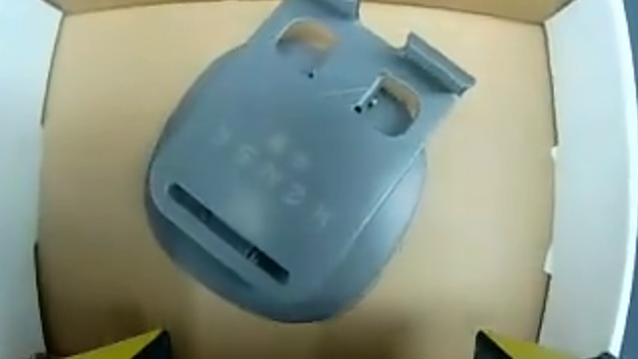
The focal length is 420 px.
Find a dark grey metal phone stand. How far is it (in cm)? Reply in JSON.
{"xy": [287, 167], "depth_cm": 12.1}
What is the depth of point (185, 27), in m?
0.138
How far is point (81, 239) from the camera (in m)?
0.138
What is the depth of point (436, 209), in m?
0.135
